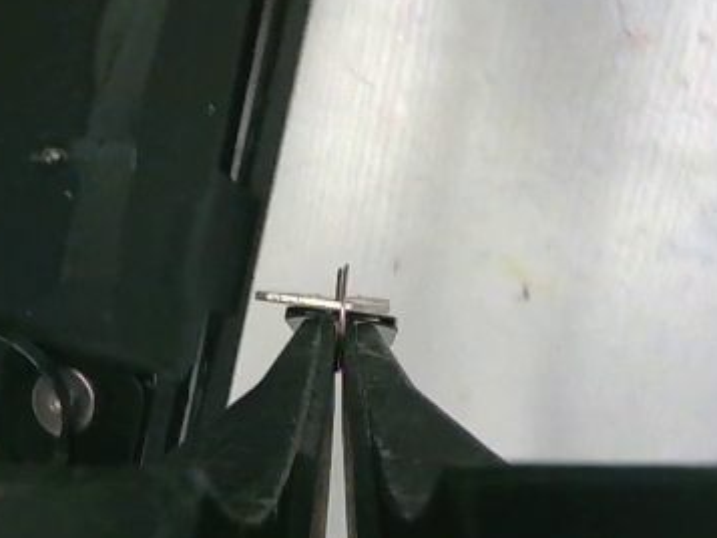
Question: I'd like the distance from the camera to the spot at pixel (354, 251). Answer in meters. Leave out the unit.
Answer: 0.316

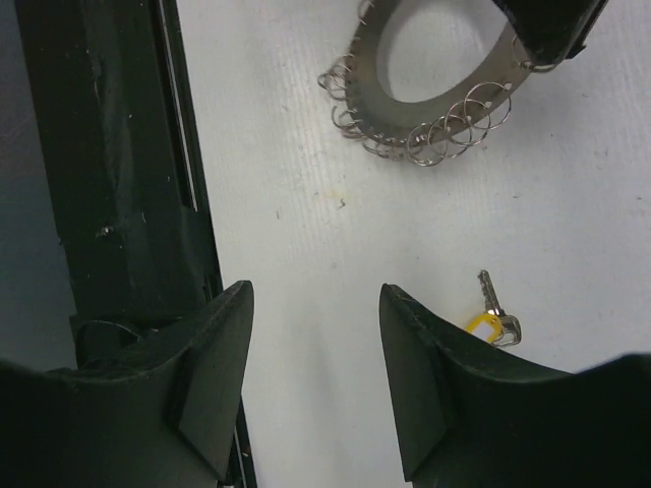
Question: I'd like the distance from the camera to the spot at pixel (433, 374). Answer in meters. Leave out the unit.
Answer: 0.079

